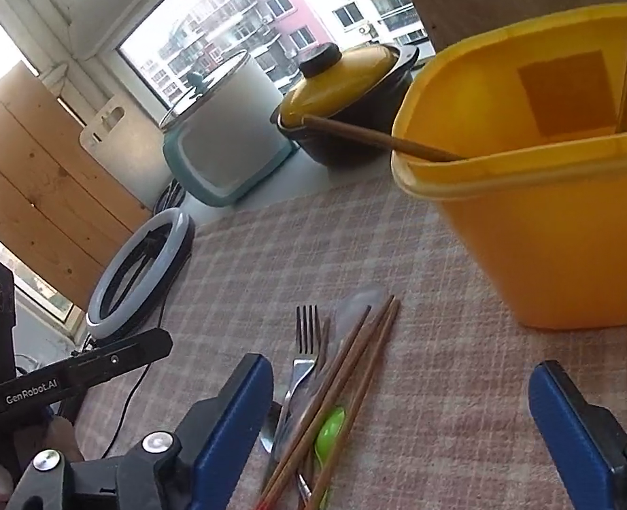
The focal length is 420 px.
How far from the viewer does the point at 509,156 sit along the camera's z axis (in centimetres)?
11.8

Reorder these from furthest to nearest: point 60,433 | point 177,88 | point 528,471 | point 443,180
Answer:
point 177,88 > point 60,433 > point 528,471 > point 443,180

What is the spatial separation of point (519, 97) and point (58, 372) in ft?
0.966

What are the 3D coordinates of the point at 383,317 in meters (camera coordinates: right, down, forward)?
(0.051, 0.046, 0.299)

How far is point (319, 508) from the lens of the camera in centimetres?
22.9

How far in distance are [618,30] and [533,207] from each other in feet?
0.391

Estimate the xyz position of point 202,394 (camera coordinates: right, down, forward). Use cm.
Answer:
(-11.0, 13.2, 37.7)

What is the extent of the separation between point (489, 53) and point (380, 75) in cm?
22.1

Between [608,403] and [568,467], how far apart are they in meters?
0.136

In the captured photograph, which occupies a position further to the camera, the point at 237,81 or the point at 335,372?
the point at 237,81

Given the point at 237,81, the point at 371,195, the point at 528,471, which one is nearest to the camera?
the point at 528,471

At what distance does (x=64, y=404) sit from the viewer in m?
0.531

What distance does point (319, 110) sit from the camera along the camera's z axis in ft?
1.359

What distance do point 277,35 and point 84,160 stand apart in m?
0.424

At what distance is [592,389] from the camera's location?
176 millimetres

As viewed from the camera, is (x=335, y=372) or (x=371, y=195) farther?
(x=371, y=195)

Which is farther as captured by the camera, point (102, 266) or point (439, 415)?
point (102, 266)

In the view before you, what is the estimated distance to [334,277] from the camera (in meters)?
0.360

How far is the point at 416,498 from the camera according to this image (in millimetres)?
202

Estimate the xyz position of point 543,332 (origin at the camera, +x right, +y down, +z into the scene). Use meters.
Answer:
(0.132, 0.047, 0.215)

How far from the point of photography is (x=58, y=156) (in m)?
0.660

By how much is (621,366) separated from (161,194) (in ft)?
2.739

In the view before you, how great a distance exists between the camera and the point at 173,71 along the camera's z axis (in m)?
0.751
